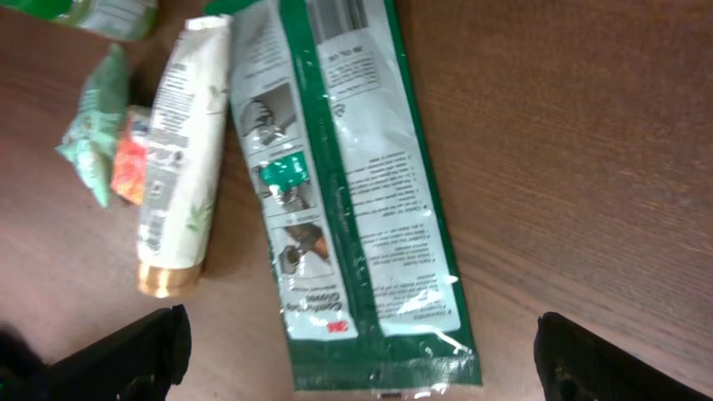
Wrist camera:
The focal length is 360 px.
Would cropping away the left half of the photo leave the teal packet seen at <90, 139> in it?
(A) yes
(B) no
(B)

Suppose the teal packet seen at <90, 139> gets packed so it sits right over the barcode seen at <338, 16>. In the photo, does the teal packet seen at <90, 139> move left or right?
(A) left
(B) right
(B)

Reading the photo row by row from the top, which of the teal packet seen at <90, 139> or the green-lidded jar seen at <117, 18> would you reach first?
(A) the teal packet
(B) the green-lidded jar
(B)

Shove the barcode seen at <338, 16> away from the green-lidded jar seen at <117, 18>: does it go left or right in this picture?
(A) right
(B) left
(A)

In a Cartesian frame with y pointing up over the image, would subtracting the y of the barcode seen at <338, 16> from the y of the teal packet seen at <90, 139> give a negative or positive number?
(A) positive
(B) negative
(B)

